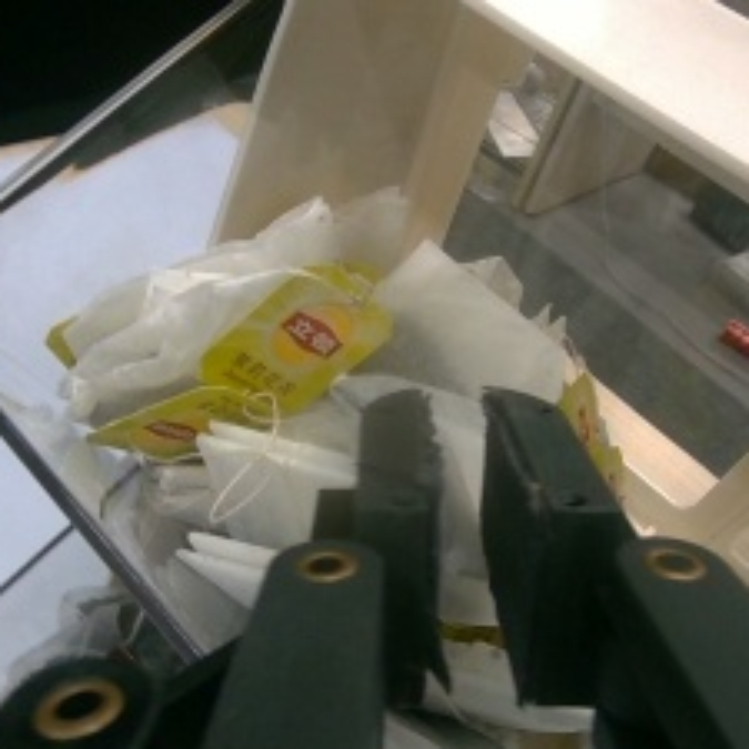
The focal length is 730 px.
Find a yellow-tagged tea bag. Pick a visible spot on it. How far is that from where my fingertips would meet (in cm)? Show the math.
Where the fingertips would meet: at (445, 441), depth ≈ 11.2 cm
Yellow-tagged tea bag: at (307, 334), depth ≈ 13.2 cm
Forward = object depth − fingertip depth = 13.2 − 11.2 = 2.0 cm
Right of the fingertips ≈ -2.4 cm
Down from the fingertips ≈ -1.8 cm
Total distance = √(forward² + right² + down²) = √(2.0² + (-2.4)² + (-1.8)²) = 3.6 cm
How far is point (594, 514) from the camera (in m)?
0.07
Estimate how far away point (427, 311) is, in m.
0.16
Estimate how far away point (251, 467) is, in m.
0.10
